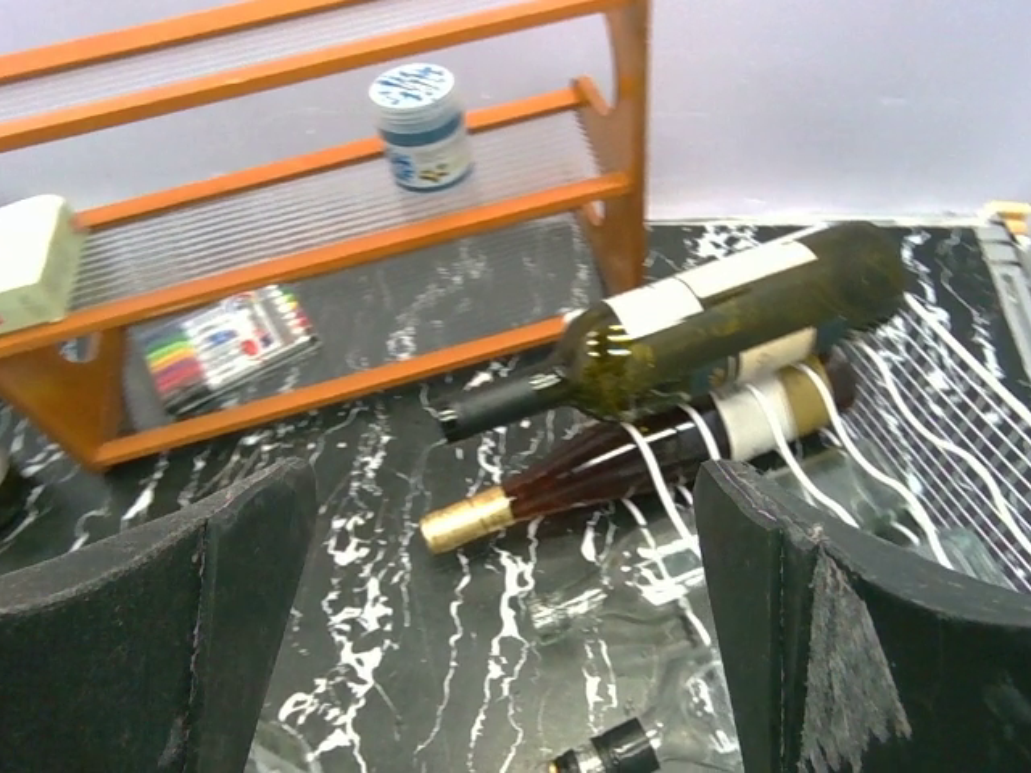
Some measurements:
Tap the dark wine bottle at (756,310) on its side farthest from the gold foil cap at (477,516). Does it scoot right or left as the camera sees it?
Answer: Left.
From the camera's angle, does the gold foil cap at (477,516) head right if it's pushed away from the dark wine bottle at (756,310)?
Answer: No.
